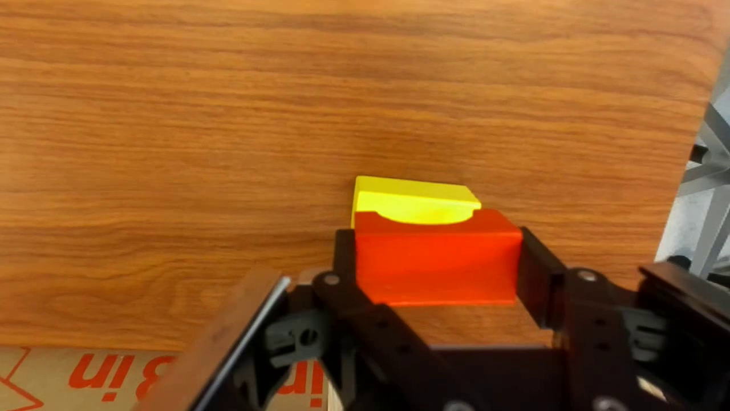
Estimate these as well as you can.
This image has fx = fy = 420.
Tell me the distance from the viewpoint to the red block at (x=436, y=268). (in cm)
15.5 cm, roughly.
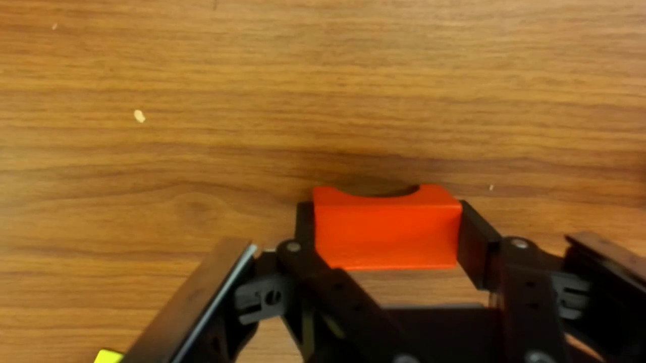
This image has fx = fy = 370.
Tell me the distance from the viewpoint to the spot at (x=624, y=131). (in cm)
17.5 cm, roughly.
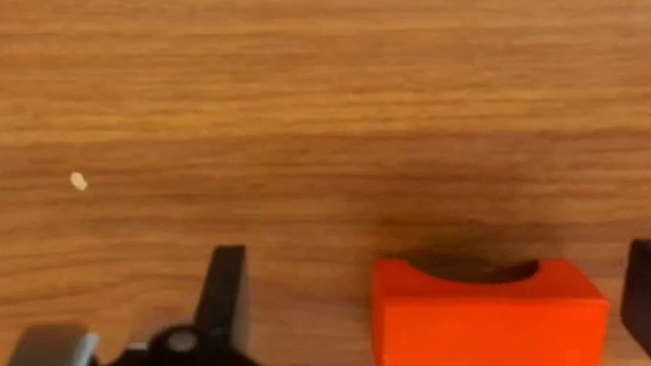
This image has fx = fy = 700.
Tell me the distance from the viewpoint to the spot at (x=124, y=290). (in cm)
21.8 cm, roughly.
